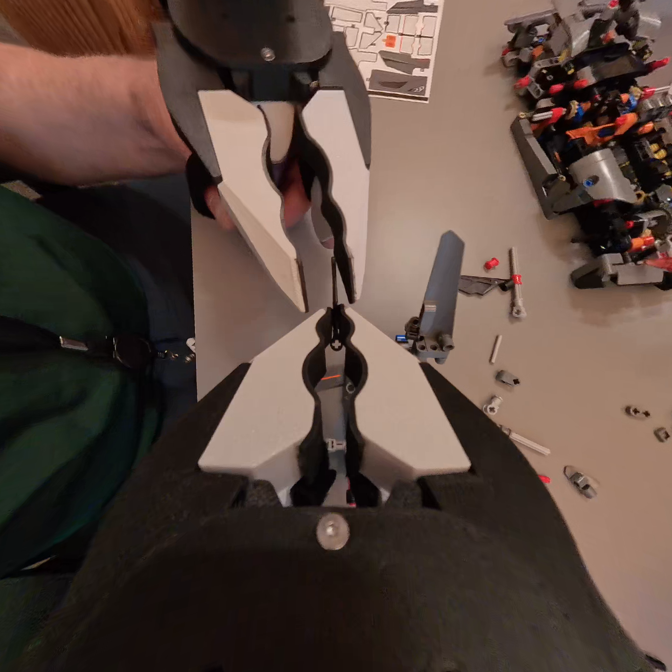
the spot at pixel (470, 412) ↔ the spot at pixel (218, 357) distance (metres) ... 0.207
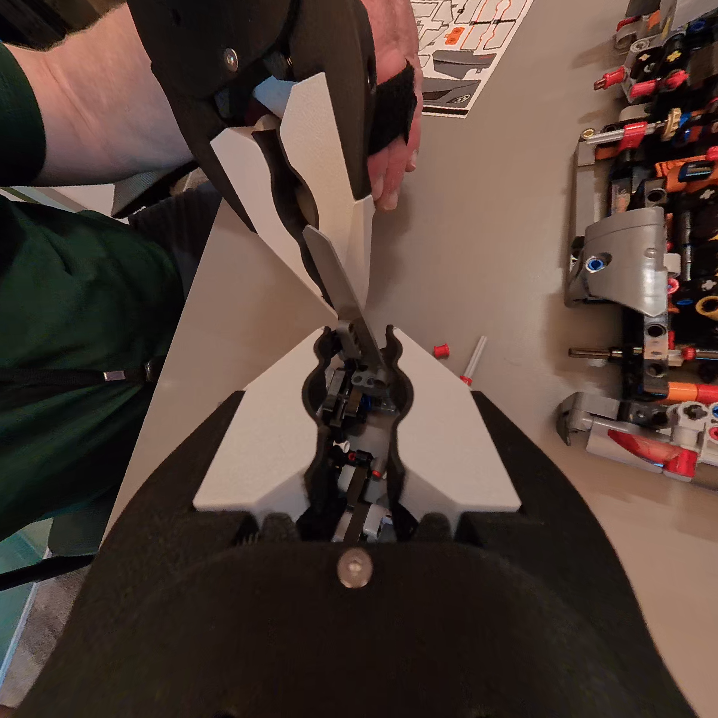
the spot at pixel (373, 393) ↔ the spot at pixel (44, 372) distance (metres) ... 0.271
